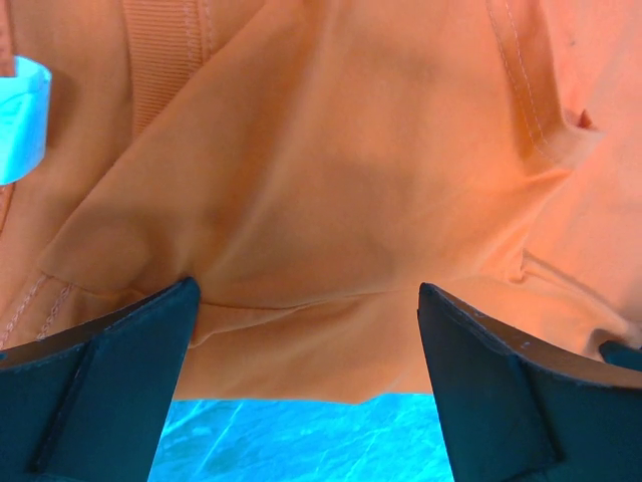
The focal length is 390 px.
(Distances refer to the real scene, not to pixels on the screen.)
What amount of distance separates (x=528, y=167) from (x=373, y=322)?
0.108 meters

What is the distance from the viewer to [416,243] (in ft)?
0.582

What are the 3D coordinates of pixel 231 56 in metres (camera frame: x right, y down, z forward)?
(-0.027, -0.058, 0.121)

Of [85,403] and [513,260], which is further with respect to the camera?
[513,260]

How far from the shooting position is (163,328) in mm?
121

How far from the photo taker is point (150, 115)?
4.72 inches

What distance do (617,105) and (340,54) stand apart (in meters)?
0.164

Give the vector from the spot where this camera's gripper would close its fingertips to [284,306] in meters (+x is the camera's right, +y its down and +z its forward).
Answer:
(-0.009, 0.009, 0.014)

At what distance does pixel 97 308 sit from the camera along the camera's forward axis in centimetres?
13.5

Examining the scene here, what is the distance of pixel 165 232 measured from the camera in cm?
13.3

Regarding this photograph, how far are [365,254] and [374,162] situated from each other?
3.9 cm

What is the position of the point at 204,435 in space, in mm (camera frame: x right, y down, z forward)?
(-56, 92, 188)

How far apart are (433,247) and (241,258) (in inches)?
3.53

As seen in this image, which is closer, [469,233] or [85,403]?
[85,403]

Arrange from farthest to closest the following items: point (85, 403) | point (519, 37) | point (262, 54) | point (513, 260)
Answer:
1. point (513, 260)
2. point (519, 37)
3. point (262, 54)
4. point (85, 403)

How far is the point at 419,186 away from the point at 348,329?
0.075m

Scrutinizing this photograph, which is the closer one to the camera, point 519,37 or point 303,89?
point 303,89

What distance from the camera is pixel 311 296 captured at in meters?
0.165

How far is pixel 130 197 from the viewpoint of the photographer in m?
0.124

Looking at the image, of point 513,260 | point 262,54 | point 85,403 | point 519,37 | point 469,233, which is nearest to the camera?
point 85,403

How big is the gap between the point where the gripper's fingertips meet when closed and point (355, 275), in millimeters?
28

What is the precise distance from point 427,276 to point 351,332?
4.6 centimetres

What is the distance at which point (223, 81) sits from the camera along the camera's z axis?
123mm

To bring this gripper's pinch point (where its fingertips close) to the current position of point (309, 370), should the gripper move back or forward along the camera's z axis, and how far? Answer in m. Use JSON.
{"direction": "forward", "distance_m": 0.046}

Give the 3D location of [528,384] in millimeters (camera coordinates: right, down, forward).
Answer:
(37, 25, 70)

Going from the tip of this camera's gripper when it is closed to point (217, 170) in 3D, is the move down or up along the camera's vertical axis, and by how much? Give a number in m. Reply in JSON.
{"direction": "up", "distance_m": 0.043}

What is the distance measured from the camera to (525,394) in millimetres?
71
